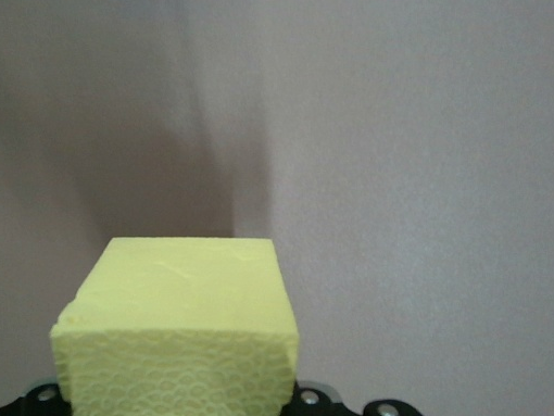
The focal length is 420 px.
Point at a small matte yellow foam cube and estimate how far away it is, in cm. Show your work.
Pixel: (175, 338)
Edge pixels: (54, 353), (296, 353)
Span in the image = 296 − 54 = 242 px
True span ≈ 5.8 cm
Depth = focal length × true span ÷ span in the image = 420 × 5.8 ÷ 242 = 10.1 cm
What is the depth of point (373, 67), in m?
0.187
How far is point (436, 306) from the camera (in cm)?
20.9
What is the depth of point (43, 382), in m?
0.113
